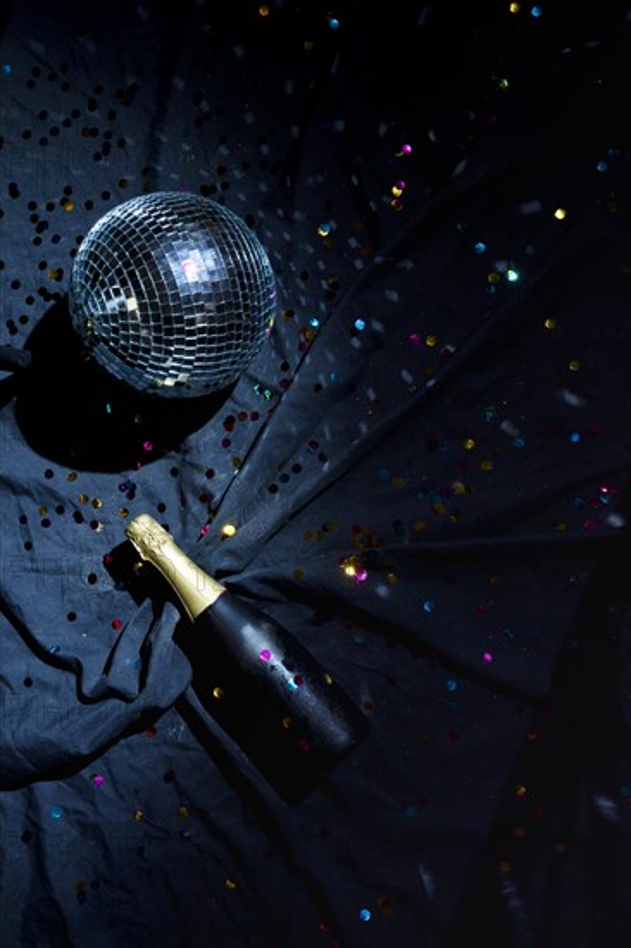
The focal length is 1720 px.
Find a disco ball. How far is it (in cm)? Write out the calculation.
Location: (173, 293)
Endpoints: (100, 219), (243, 367)
Size in the image = √((243 − 100)² + (367 − 219)²) = 206 px
Physical size ≈ 18.3 cm
Depth = focal length × physical size ÷ size in the image = 1720 × 18.3 ÷ 206 = 152.8 cm
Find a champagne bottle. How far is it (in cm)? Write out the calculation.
Location: (257, 676)
Endpoints: (137, 517), (330, 769)
Size in the image = √((330 − 137)² + (769 − 517)²) = 317 px
Physical size ≈ 29.7 cm
Depth = focal length × physical size ÷ size in the image = 1720 × 29.7 ÷ 317 = 161.1 cm
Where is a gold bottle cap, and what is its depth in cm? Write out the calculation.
Location: (174, 564)
Endpoints: (133, 519), (211, 604)
Size in the image = √((211 − 133)² + (604 − 519)²) = 115 px
Physical size ≈ 10.7 cm
Depth = focal length × physical size ÷ size in the image = 1720 × 10.7 ÷ 115 = 160.0 cm
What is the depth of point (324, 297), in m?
1.73
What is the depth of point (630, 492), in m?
1.69
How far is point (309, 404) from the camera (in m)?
1.70
